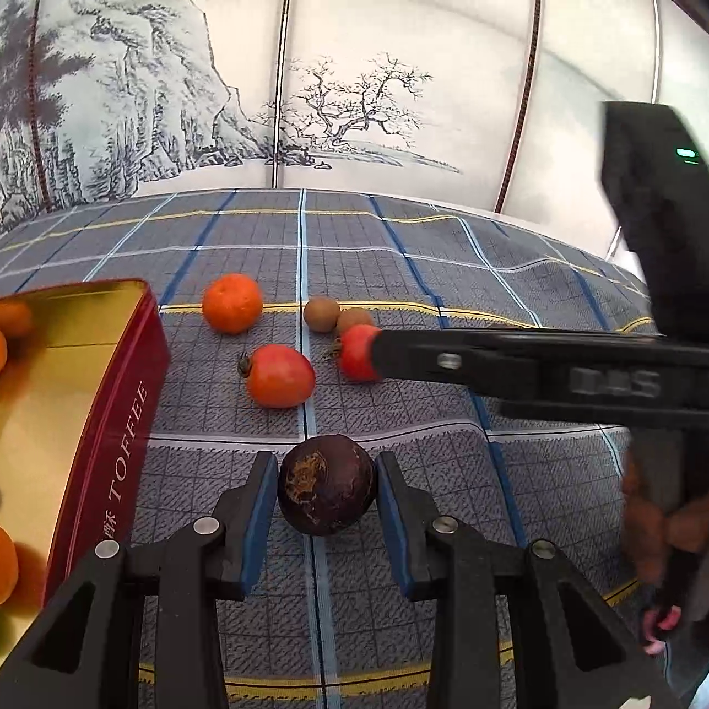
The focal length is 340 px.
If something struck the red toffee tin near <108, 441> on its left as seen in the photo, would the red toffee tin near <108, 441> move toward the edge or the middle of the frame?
the middle
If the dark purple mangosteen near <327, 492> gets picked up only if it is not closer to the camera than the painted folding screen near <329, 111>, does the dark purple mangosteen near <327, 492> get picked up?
no
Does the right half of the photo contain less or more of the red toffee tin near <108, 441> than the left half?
less
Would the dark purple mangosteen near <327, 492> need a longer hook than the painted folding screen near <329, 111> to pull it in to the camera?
no
